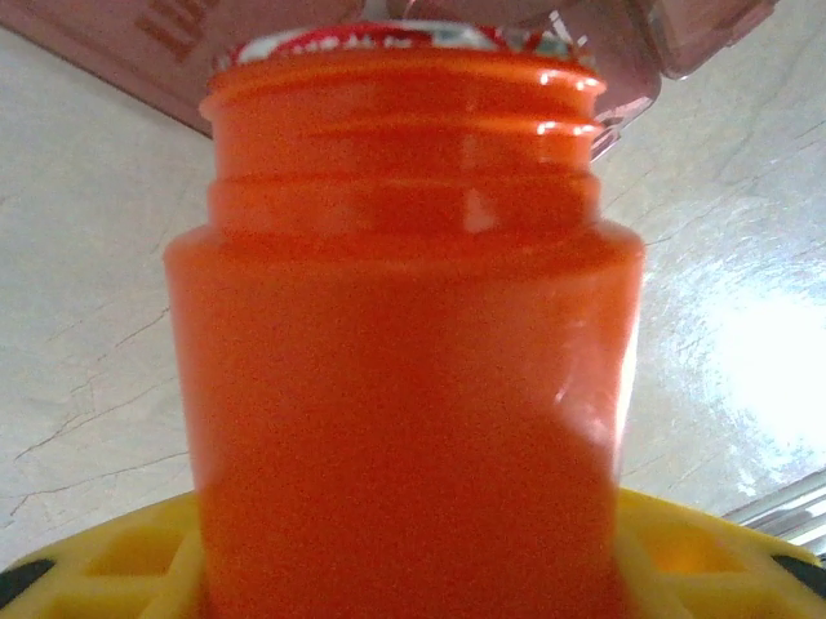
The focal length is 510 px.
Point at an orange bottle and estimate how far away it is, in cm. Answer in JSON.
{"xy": [405, 289], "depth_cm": 4.7}
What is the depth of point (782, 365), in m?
0.185
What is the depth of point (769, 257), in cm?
14.7
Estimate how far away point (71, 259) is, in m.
0.098
